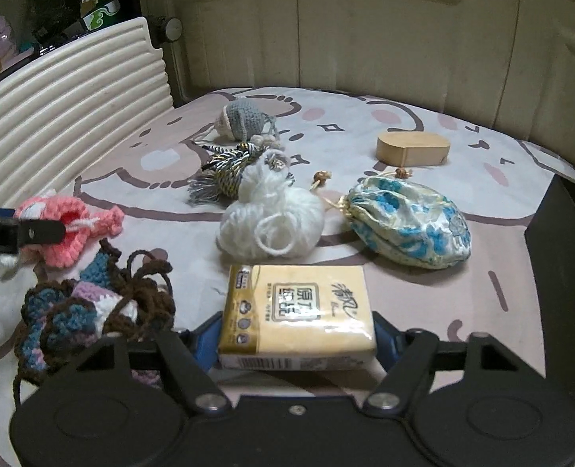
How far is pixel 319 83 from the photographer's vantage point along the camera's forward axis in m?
0.47

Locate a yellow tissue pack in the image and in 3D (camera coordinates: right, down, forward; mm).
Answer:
(297, 314), at (4, 34, 122)

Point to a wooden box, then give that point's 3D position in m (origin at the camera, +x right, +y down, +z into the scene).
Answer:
[412,147], at (0.126, -0.088, 0.273)

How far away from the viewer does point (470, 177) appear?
273mm

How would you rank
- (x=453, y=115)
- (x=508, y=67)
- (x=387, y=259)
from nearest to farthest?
(x=387, y=259) < (x=508, y=67) < (x=453, y=115)

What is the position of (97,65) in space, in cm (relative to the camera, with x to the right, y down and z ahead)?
(-28.4, -25.1, 31.8)

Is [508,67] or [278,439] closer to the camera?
[278,439]

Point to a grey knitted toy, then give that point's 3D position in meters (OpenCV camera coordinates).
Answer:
[242, 119], at (-0.051, -0.125, 0.306)

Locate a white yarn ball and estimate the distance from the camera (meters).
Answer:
[269,215], 0.169 meters

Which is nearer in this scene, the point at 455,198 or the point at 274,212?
the point at 274,212

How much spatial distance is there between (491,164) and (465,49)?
19.1cm

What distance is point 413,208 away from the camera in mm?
180

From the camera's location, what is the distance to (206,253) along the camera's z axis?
0.668ft

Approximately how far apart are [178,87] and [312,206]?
0.56 m

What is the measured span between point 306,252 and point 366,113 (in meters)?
0.29

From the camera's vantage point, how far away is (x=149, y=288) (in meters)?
0.13

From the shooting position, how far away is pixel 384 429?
0.04m

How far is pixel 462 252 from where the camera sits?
0.567ft

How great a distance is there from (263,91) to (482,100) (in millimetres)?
365

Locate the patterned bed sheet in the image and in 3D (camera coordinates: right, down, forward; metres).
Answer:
(471,293), at (0.122, 0.040, 0.166)

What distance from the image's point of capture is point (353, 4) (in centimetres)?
34.5

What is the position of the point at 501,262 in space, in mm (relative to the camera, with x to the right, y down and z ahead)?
(165, 21, 185)
